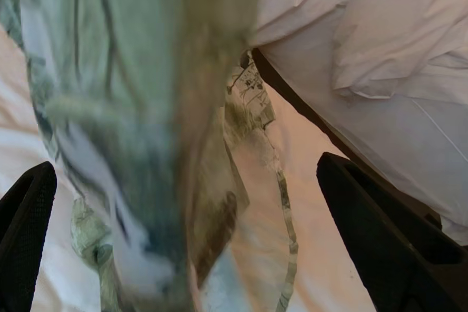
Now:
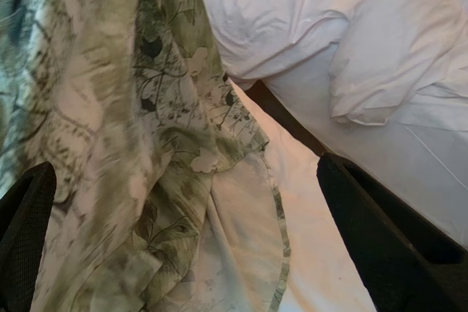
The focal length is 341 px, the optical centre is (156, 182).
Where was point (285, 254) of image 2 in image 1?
[292, 251]
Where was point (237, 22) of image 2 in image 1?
out of view
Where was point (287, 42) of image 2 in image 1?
[289, 5]
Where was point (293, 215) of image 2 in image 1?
[299, 202]
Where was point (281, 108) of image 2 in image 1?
[279, 79]
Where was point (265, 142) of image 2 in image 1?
[274, 117]
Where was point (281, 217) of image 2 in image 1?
[286, 207]
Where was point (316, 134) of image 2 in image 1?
[316, 107]
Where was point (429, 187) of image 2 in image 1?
[433, 166]
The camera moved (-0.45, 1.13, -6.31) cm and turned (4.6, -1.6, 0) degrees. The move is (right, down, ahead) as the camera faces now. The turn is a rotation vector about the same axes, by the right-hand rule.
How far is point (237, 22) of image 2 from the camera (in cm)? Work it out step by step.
Match in image 1: out of view, so can't triangulate
Estimated depth ≈ 100.2 cm
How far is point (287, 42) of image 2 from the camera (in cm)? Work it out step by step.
Match in image 1: (289, 5)
Lens distortion: small
Corrected for the turn = (289, 5) rotated by (-4.6, 1.6, 0) degrees = (295, 37)
Shift in x = 295 − 287 = 8 px, too small to triangulate
Estimated depth ≈ 92.5 cm
